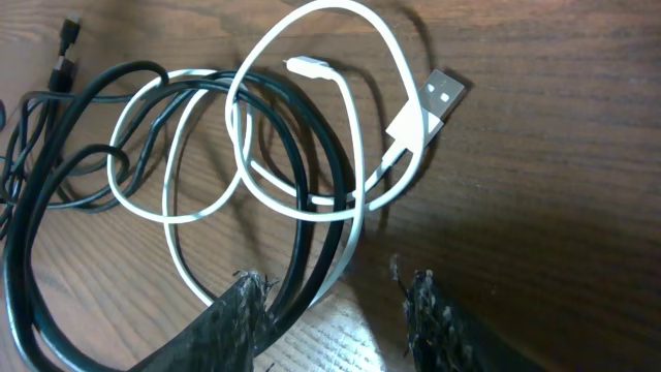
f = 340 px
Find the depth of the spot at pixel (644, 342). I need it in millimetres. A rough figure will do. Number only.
76
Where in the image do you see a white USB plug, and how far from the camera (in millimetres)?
(439, 98), 108 mm
